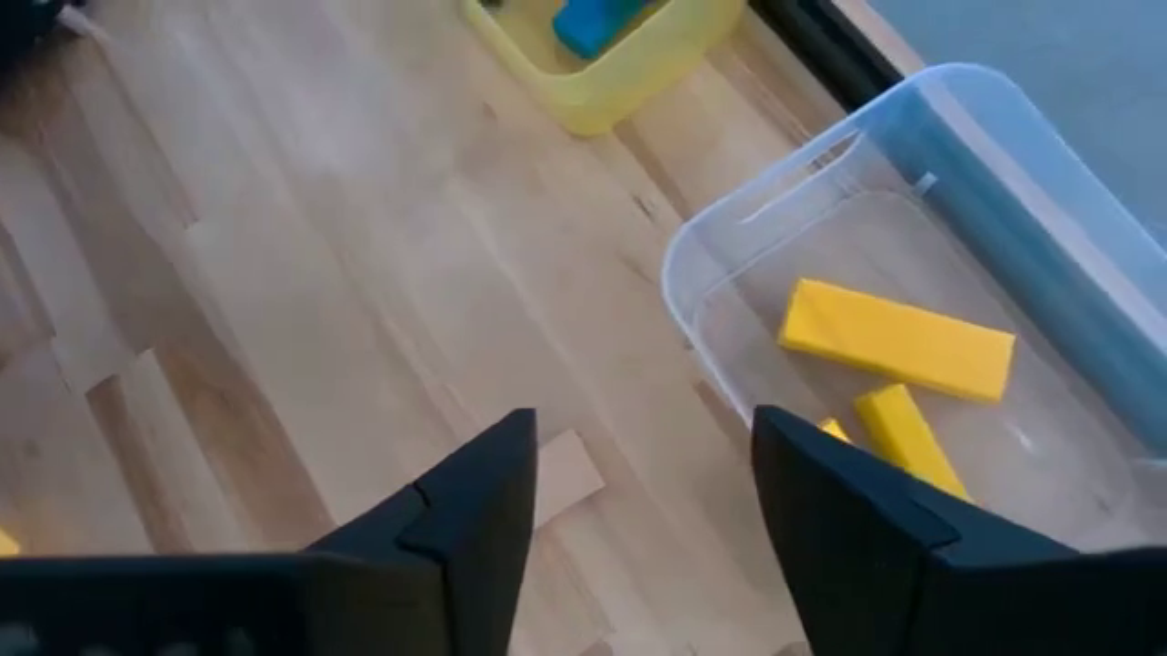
**Tell me how wide the yellow block located at column 938, row 352 is. Answer in mm. No need to be exact.**
approx. 30 mm

**How far from the yellow bin located at column 589, row 92 is the blue block located at column 577, row 28, in mm? No need to be exact.**
approx. 64 mm

**Along its longest axis, how long is the yellow block located at column 938, row 352, in mm? No need to be exact.**
approx. 90 mm

